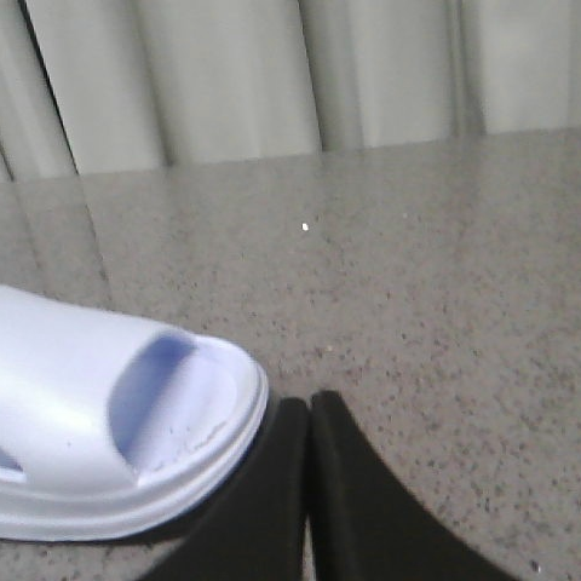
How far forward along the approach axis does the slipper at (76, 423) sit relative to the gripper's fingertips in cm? 6.8
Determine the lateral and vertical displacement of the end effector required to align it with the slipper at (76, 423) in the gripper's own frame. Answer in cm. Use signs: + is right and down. (-7.6, 4.2)
